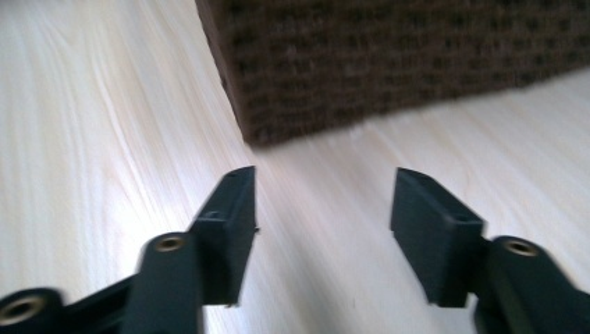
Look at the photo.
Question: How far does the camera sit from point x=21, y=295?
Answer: 2.2 inches

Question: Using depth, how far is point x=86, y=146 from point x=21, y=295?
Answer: 6.4 inches

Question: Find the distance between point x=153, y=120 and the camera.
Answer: 7.9 inches

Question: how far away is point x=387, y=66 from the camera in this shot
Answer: 6.7 inches

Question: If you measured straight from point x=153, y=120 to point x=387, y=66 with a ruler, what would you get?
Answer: 6.0 inches

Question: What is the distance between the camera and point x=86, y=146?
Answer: 7.5 inches

